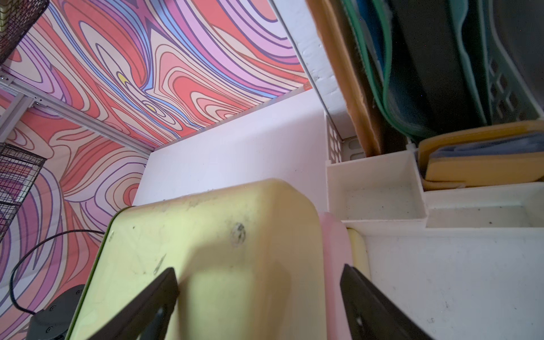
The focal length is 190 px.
**Judging from the image, how far is the surface at (175, 33) from the surface at (87, 204)?**
Roughly 65.7 centimeters.

**How far off is the surface at (394, 126) from whoever took this picture?**
Roughly 17.1 centimeters.

**What depth does the camera see the surface at (36, 327) at?**
Roughly 22.8 centimeters.

**I wonder if the surface at (331, 22) is further away from the camera than the surface at (87, 204).**
No.

**From where this photo was taken, how far away is the surface at (175, 33)?**
Roughly 39.7 centimeters.

**Give the range difference of the surface at (149, 156) relative to the surface at (168, 207).**
Roughly 69.2 centimeters.

